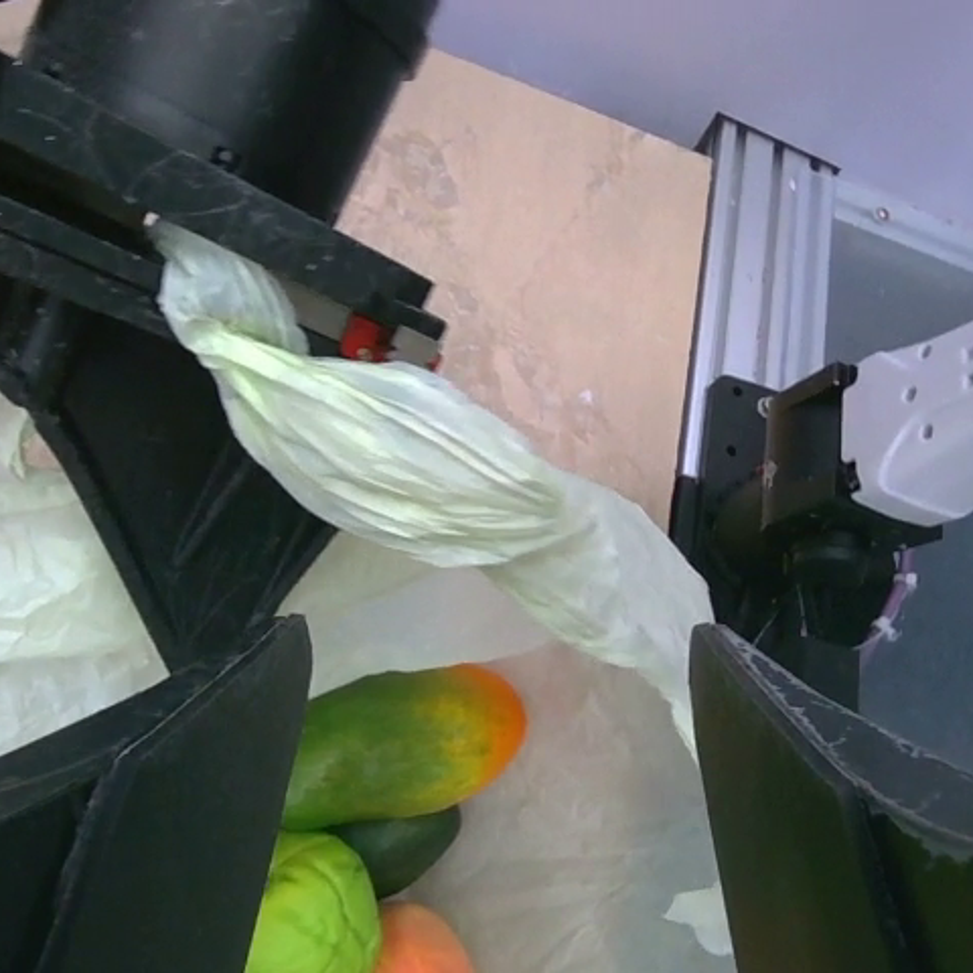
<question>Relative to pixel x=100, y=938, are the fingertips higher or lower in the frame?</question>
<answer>Higher.</answer>
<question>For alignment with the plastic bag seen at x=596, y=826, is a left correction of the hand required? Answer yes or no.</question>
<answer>No.</answer>
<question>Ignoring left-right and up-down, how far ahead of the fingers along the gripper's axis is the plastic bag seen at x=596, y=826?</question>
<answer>9 centimeters.</answer>
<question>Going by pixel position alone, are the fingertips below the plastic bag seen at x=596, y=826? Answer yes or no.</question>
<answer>No.</answer>
